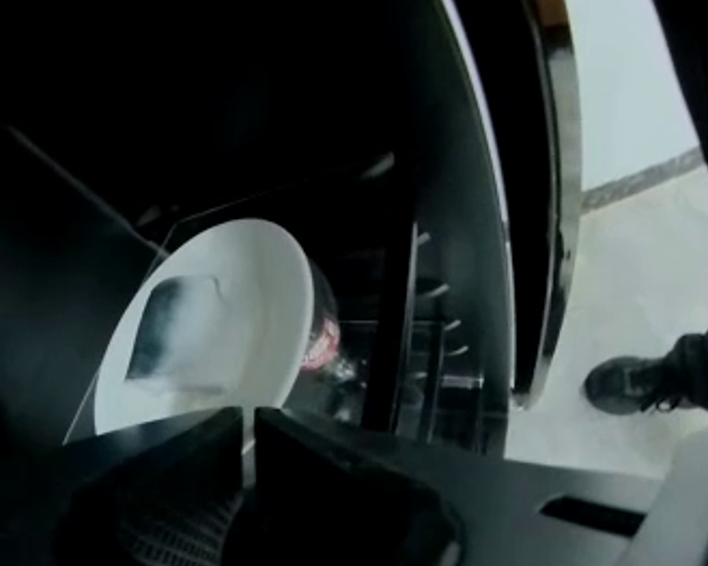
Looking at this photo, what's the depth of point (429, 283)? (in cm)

28.3 centimetres

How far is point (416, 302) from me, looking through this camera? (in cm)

31.3 centimetres

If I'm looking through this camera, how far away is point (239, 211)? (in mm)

226 millimetres

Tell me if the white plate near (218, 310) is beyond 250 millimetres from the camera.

nope

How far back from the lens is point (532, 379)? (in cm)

49.2 centimetres

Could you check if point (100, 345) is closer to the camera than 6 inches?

nope

